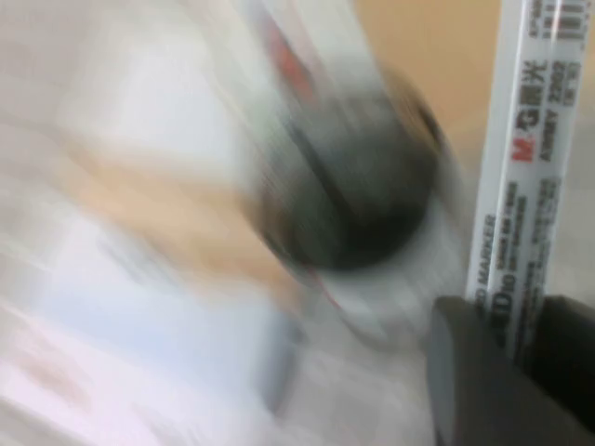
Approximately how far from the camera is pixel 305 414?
319 millimetres

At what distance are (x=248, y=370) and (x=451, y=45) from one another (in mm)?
226

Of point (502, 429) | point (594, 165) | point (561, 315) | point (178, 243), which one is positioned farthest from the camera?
point (178, 243)

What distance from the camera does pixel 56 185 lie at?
0.454 meters

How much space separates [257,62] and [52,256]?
213 millimetres

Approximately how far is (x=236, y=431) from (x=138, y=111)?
257 millimetres

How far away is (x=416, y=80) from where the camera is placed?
1.103ft

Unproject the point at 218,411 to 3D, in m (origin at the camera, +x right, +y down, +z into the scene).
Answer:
(-0.043, 0.109, 0.338)

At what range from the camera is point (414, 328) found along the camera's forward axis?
1.026ft

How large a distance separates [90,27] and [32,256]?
20.7cm

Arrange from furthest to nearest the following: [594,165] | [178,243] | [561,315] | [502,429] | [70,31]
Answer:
[70,31], [178,243], [594,165], [561,315], [502,429]

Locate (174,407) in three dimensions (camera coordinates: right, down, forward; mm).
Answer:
(-72, 111, 350)

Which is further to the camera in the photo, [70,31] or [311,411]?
[70,31]

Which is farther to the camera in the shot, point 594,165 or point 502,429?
point 594,165

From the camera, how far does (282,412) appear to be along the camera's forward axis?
1.064 feet

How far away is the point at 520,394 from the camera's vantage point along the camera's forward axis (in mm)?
77

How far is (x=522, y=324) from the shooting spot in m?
0.112

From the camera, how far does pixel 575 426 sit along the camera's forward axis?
0.223 feet

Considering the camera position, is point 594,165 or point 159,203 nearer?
point 594,165

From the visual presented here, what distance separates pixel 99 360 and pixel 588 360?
0.349 metres

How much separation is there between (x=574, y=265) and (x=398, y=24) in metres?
0.175

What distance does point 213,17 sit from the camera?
0.437 meters

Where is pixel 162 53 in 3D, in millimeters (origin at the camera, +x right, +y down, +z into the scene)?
(-102, -141, 453)
